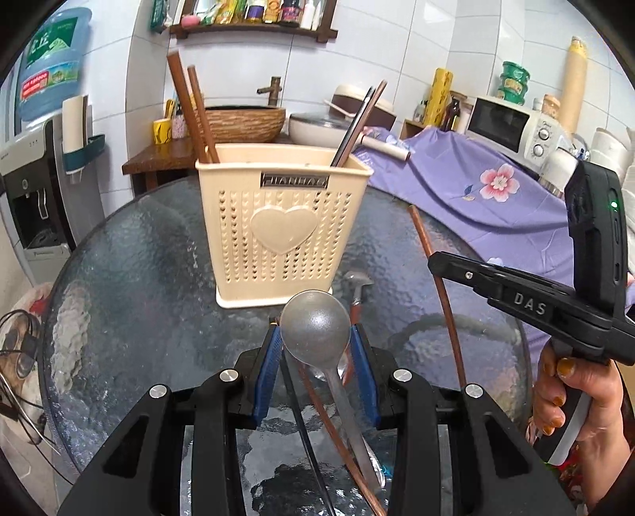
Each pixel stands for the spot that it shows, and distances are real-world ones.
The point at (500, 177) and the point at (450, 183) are 8.1 in apart.
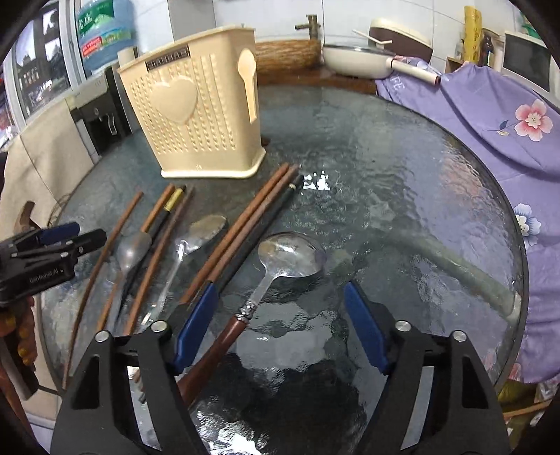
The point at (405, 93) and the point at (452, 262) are 26.8 in apart.
